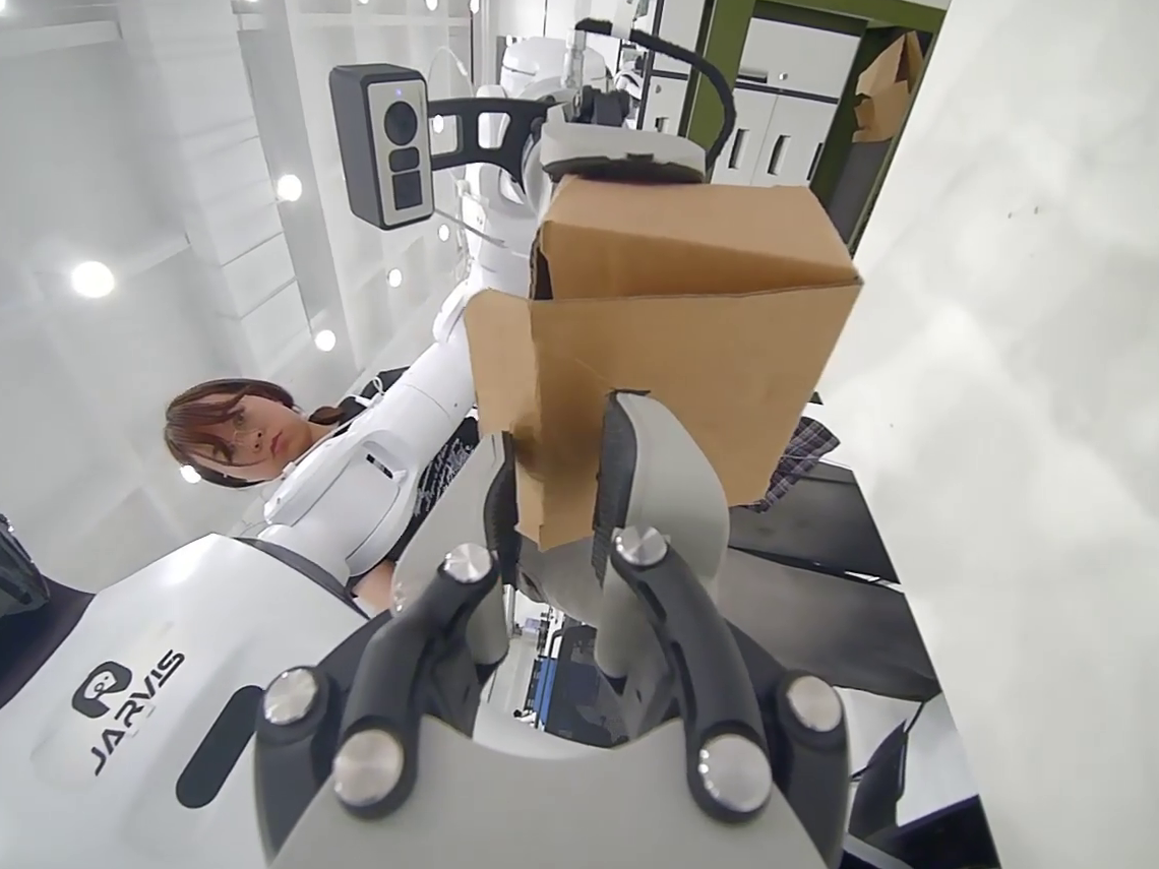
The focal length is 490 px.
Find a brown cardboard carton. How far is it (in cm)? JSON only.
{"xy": [653, 262], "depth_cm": 13.6}
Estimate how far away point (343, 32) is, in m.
3.84
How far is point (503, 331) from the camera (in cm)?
13.2
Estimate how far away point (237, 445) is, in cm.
70.6
